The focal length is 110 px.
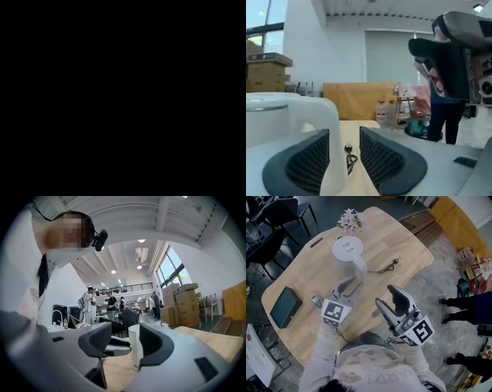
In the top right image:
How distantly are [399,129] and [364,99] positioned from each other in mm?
1170

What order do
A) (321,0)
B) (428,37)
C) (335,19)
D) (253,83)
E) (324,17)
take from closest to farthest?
1. (253,83)
2. (321,0)
3. (324,17)
4. (335,19)
5. (428,37)

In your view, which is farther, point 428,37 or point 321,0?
point 428,37

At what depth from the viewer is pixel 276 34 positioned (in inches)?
95.80

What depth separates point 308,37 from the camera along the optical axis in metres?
2.59

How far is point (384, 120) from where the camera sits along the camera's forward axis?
323.6cm

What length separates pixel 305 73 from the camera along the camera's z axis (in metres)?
2.75

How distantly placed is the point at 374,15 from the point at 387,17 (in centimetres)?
44.9

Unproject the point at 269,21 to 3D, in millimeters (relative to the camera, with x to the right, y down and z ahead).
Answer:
(-3122, -2468, 2245)

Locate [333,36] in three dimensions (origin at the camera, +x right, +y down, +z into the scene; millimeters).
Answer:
(-920, -1705, 2825)

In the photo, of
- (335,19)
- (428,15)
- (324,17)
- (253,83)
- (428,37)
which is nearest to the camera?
(253,83)

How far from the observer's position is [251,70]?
1263 millimetres

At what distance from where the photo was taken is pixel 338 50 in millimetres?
2942

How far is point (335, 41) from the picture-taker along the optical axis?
287.2 cm

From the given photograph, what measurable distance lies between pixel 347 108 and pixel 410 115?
4.945 ft

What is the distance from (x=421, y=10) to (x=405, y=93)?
8.160 feet

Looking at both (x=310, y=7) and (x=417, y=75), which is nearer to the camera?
(x=310, y=7)

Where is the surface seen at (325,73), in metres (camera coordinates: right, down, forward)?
(-1.151, -0.649, 2.945)

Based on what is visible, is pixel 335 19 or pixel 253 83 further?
pixel 335 19

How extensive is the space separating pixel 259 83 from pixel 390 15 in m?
3.83

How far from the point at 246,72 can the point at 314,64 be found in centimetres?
177.1

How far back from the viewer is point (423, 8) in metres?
2.72

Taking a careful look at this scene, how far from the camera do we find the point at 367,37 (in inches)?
125.85
